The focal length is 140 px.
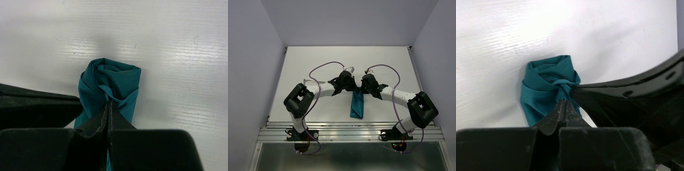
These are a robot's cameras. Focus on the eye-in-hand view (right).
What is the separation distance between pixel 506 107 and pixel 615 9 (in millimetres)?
262

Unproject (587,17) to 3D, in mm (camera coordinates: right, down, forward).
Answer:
(29, -118, 234)

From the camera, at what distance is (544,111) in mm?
177

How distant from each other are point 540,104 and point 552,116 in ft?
0.281

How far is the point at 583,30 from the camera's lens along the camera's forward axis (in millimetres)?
232

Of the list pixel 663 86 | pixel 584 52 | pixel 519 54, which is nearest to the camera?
pixel 663 86

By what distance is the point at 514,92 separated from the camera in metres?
0.181

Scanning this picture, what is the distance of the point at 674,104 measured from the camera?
3.42 inches

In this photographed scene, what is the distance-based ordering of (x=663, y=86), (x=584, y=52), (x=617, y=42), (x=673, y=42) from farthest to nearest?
(x=673, y=42), (x=617, y=42), (x=584, y=52), (x=663, y=86)

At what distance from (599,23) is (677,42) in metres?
0.363

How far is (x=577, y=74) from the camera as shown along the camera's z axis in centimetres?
19.5

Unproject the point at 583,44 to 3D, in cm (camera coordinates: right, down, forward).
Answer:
(2.2, -7.3, 23.6)

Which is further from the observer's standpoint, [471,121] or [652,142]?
[471,121]

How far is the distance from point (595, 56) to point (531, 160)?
0.238m

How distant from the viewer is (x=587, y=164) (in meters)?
0.029

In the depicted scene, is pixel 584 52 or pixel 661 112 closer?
pixel 661 112

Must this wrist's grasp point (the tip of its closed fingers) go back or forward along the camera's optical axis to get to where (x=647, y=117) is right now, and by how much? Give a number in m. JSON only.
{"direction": "back", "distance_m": 0.047}

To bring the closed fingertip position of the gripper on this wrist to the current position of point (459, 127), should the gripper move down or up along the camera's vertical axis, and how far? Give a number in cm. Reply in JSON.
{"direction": "down", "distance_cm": 2.8}

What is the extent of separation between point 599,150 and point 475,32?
17.9 centimetres

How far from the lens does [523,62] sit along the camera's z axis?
0.183m

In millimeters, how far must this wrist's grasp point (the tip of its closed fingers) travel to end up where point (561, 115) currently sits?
51

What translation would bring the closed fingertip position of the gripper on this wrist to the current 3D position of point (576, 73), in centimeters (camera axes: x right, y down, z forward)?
(1.4, -3.5, 4.6)

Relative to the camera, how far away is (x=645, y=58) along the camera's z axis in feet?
1.157

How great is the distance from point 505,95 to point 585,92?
0.101 meters

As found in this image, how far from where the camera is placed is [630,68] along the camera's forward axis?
1.054ft

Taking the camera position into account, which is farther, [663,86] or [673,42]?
[673,42]

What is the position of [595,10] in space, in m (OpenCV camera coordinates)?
(0.043, -0.135, 0.241)
